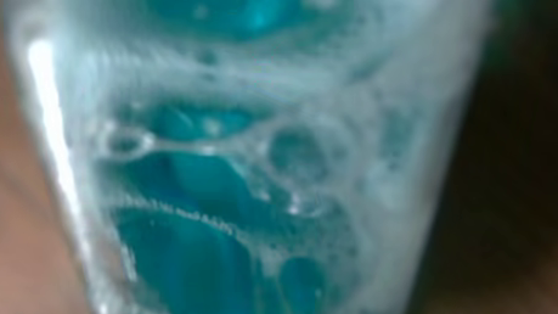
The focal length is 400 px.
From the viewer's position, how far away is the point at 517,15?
10.0 centimetres

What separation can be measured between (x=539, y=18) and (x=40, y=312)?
269 millimetres

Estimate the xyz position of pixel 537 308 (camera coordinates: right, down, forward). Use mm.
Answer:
(73, 43, 122)

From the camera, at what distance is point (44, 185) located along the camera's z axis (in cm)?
18.2

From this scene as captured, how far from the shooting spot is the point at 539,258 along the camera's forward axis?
0.385 ft

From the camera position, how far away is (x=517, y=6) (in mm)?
99

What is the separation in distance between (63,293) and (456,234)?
19.7cm

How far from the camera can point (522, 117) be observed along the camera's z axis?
0.107 metres

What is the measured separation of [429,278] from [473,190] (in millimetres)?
32

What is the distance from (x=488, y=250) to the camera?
0.121 meters

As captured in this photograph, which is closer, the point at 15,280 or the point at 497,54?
the point at 497,54

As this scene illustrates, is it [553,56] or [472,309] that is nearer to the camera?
[553,56]

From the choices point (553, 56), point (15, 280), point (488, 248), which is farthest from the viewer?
point (15, 280)

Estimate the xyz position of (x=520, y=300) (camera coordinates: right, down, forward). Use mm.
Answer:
(69, 41, 123)

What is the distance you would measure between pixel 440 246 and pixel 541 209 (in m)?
0.028

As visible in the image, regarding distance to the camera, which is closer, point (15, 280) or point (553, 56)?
point (553, 56)

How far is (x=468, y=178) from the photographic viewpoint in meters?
0.116

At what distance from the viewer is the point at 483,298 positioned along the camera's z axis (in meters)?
0.127

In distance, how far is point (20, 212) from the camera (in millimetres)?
198

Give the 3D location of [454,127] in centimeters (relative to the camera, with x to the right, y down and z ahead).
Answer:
(4.6, -0.8, 11.1)

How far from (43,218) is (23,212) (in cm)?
1.5

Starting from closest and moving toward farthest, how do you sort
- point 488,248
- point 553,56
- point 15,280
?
1. point 553,56
2. point 488,248
3. point 15,280

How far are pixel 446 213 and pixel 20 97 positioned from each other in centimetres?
18.0
